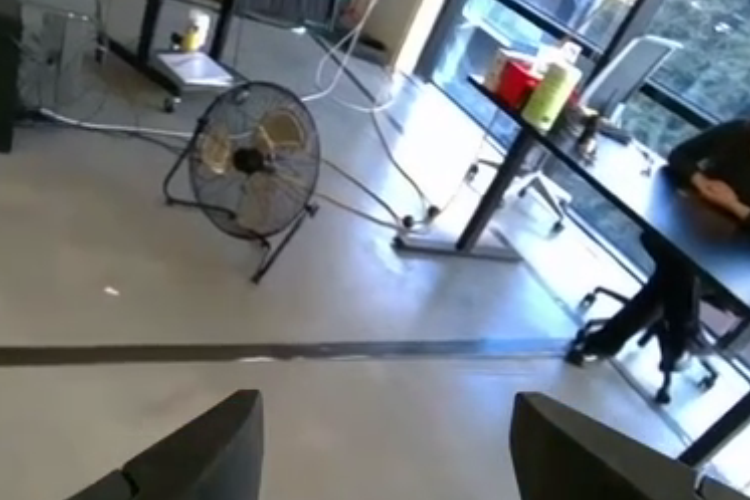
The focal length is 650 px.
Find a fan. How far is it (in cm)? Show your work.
Location: (250, 155)
Endpoints: (212, 221), (304, 108)
Apparent size = sqrt((304 - 212)**2 + (221 - 108)**2) = 146 px
Real size ~ 53.5 cm
Depth = focal length * real size / apparent size = 650 * 53.5 / 146 = 238.2 cm
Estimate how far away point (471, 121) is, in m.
4.653
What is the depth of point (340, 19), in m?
4.867
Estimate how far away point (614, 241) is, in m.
3.637
